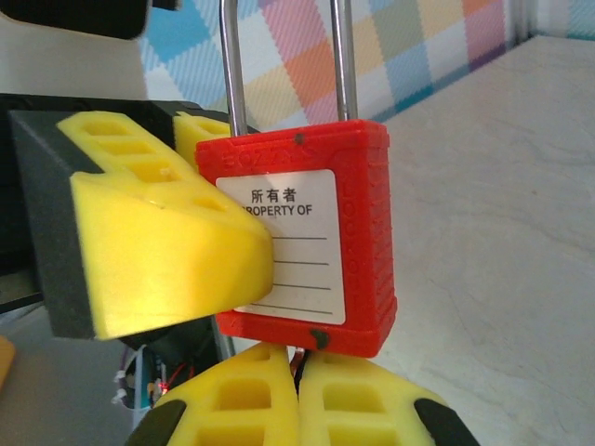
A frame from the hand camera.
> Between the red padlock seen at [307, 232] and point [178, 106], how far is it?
~3.0 in
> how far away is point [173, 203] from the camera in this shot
~2.6 in
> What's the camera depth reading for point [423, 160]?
~21.2 in
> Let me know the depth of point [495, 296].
~13.5 in
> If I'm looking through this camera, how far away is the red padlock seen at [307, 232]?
~2.7 in
